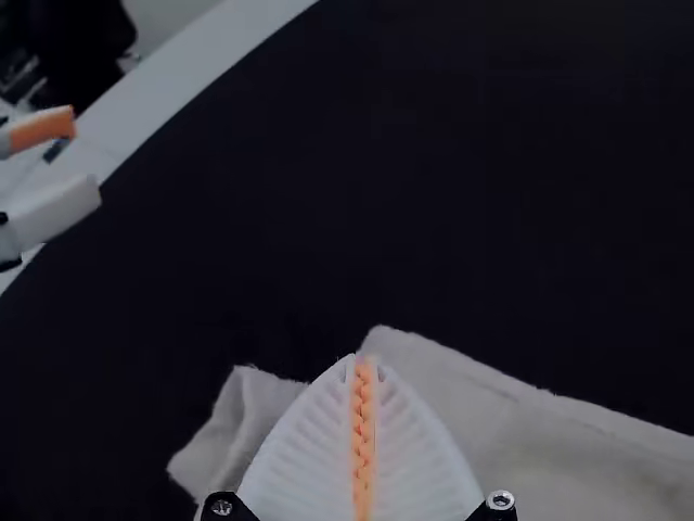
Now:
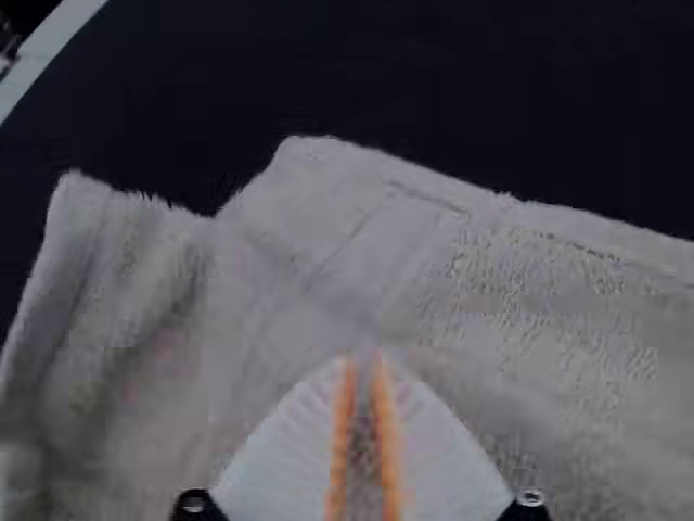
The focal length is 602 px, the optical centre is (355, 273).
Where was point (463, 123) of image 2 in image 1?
[524, 302]
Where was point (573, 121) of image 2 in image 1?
[606, 306]
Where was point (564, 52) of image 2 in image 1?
[605, 241]
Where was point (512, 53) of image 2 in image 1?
[564, 239]
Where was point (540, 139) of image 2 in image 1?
[581, 321]
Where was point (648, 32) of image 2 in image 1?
[673, 221]
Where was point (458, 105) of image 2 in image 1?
[520, 285]
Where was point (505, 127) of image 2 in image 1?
[556, 309]
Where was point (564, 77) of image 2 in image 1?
[603, 266]
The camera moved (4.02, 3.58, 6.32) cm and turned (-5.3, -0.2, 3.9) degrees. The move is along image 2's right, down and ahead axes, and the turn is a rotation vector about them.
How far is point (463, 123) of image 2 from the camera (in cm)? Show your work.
Same point in image 1: (524, 302)
Lens distortion: too large to triangulate
Estimated depth ≈ 20.1 cm
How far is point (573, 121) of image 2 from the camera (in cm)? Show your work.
Same point in image 1: (606, 306)
Lens distortion: too large to triangulate
Estimated depth ≈ 18.4 cm
